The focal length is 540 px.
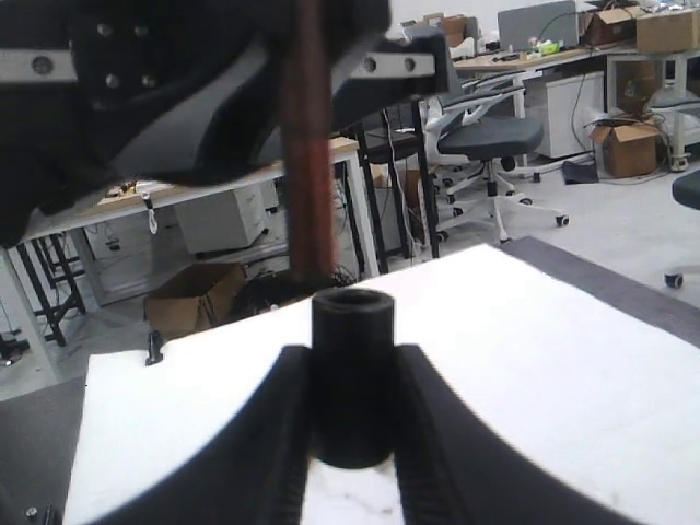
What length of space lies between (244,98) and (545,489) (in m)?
0.088

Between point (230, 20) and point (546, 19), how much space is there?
12.180 ft

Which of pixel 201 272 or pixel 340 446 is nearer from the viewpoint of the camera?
pixel 340 446

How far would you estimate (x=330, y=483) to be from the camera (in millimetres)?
449

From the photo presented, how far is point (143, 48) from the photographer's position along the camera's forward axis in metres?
0.135

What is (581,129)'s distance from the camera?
333.5 centimetres

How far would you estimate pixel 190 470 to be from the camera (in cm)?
7.2

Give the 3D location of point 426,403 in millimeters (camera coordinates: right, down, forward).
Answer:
(13, 28, 91)

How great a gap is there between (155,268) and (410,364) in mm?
3068

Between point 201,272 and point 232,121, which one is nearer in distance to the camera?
point 232,121

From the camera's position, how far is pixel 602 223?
2.504 meters

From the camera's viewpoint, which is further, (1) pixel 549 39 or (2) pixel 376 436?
(1) pixel 549 39

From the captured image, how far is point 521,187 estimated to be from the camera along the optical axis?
3182 millimetres

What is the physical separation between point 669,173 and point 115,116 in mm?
3347

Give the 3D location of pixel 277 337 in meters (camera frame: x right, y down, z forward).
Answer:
(-0.096, 0.129, 0.691)

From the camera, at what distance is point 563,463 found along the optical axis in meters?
0.425

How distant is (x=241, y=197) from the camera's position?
296.4 centimetres

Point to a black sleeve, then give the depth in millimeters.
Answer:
[352,377], 105 millimeters
